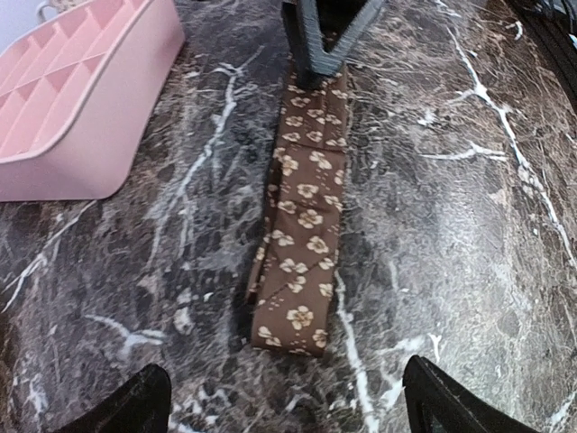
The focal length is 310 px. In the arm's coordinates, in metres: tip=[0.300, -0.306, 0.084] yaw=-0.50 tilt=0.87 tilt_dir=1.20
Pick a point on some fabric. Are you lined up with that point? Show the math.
Fabric: pixel (295, 261)
Going straight down, the gripper lands at: (307, 370)
Gap right in the picture ≈ -0.001 m
Gap up in the picture ≈ 0.052 m
Picture right, in the arm's axes = (cos(yaw), sin(yaw)) = (cos(-0.50), sin(-0.50)) = (0.878, -0.479)
Picture up, in the arm's axes = (-sin(yaw), cos(yaw)) = (0.479, 0.878)
Move = gap right × picture right + gap up × picture up = -0.001 × (0.878, -0.479) + 0.052 × (0.479, 0.878) = (0.024, 0.046) m
Goal = tip + move = (0.300, -0.306) + (0.024, 0.046) = (0.324, -0.260) m
Length of the move = √(0.024² + 0.046²) = 0.052 m
Lined up (within 0.02 m)? 0.052 ≥ 0.02, so no
